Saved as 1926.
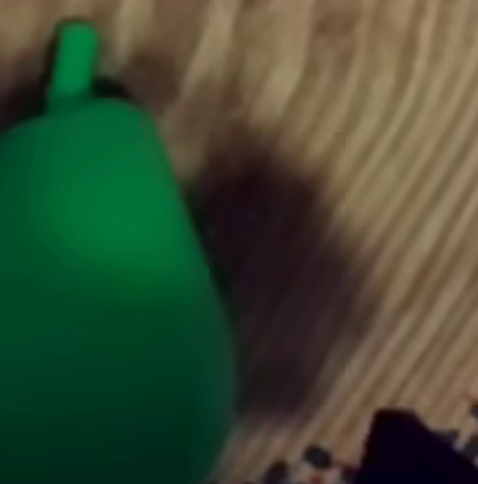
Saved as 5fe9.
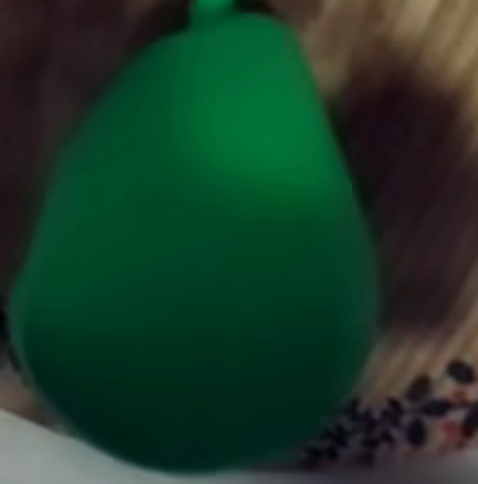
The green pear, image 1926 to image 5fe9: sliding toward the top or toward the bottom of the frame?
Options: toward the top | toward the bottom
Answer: toward the top
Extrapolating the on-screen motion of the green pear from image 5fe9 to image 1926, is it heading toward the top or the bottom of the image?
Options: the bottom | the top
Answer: the bottom
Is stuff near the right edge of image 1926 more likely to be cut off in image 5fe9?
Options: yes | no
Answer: yes
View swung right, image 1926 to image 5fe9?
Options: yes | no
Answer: no
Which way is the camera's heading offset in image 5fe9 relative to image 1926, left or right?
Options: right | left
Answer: left
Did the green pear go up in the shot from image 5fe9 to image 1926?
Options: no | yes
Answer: no
